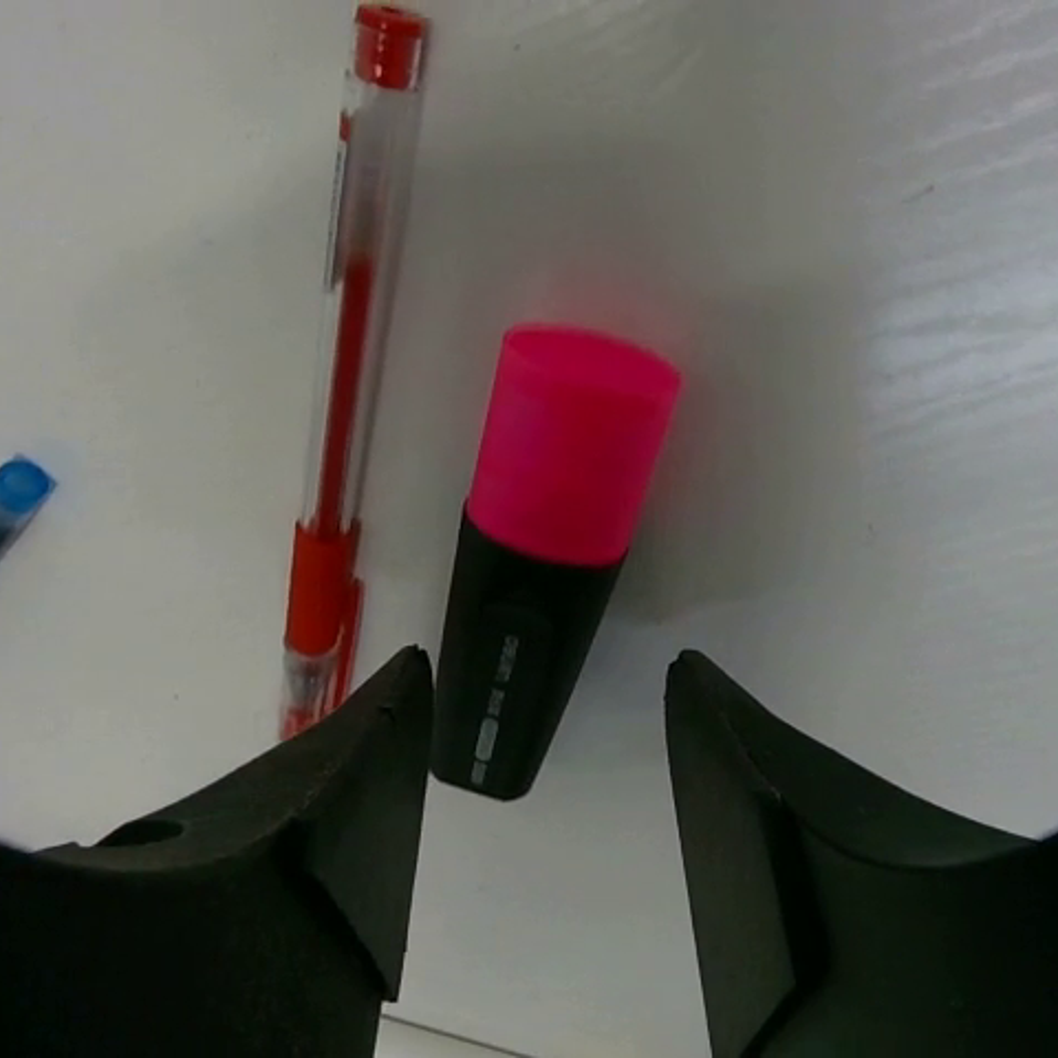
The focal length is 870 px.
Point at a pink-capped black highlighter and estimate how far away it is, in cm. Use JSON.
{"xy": [580, 402], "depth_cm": 11.9}
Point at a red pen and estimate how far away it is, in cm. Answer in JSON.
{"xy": [380, 120], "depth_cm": 11.7}
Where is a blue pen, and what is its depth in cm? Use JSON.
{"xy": [16, 490], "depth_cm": 16.8}
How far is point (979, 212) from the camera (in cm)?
11.0
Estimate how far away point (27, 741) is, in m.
0.227
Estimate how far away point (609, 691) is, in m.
0.174
